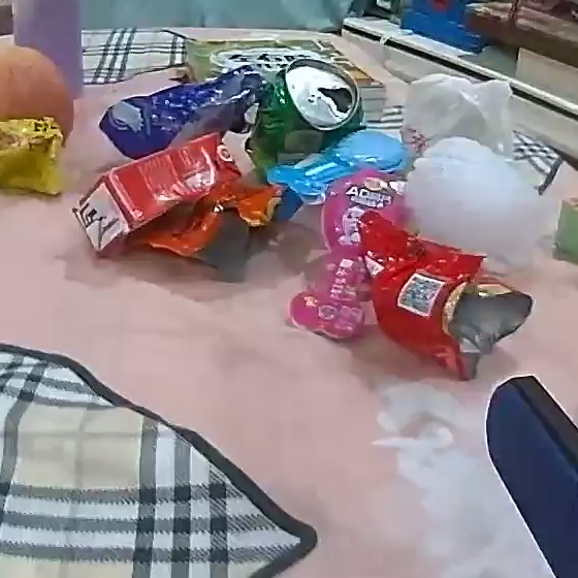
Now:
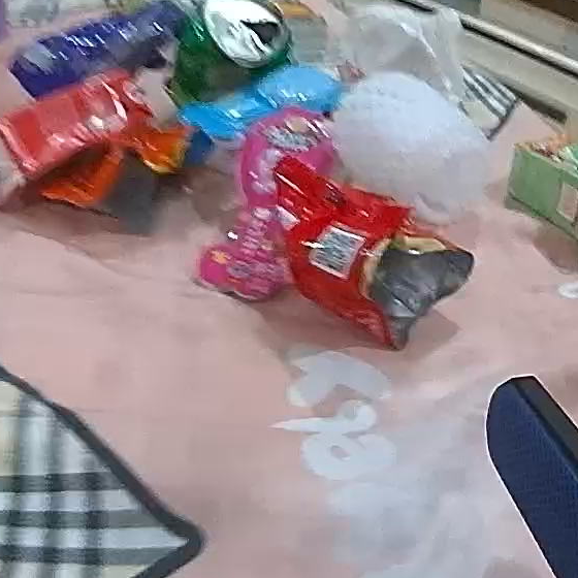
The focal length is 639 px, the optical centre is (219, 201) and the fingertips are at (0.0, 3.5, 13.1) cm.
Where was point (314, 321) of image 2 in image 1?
[395, 357]
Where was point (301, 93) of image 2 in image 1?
[374, 156]
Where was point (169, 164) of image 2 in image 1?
[262, 219]
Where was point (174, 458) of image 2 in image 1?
[286, 472]
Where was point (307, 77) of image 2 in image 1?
[377, 141]
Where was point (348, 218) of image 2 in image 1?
[429, 266]
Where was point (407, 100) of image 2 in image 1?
[471, 162]
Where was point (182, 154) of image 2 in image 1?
[273, 210]
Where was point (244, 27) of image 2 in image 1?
[320, 94]
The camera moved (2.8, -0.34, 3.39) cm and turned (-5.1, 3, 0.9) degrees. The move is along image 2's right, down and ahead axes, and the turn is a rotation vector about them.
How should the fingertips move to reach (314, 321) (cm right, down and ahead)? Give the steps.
Match in image 1: (395, 357)
Lens distortion: too large to triangulate
Estimated depth: about 24.8 cm
Right of the camera = (x - centre x) * depth / focal length = (314 - 219) * 24.8 / 639 = 3.7 cm
Down from the camera = (y - centre y) * depth / focal length = (321 - 201) * 24.8 / 639 = 4.7 cm
Offset = (right, down, depth) - fingertips = (3.7, 4.7, 24.8) - (0.0, 3.5, 13.1) = (3.7, 1.2, 11.7) cm
Is that point where the fingertips would close? no
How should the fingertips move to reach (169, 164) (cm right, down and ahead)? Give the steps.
Match in image 1: (262, 219)
Lens distortion: small
Corrected for the turn = (262, 219) rotated by (5.1, -3, -0.9) degrees = (228, 162)
Parallax in x = 228 - 169 = 59 px
Pixels from centre = 228 - 219 = 9 px
Depth = (focal length * move right - pixels from centre * move ahead) / parallax = (639 * 2.8 - 9 * 3.39) / 59 = (1789.2 - 30.51) / 59 = 1758.69 / 59 = 29.8 cm
Right of the camera = (x - centre x) * depth / focal length = (169 - 219) * 29.8 / 639 = -2.3 cm
Down from the camera = (y - centre y) * depth / focal length = (164 - 201) * 29.8 / 639 = -1.7 cm
Offset = (right, down, depth) - fingertips = (-2.3, -1.7, 29.8) - (0.0, 3.5, 13.1) = (-2.3, -5.2, 16.7) cm
Is that point where the fingertips would close? no
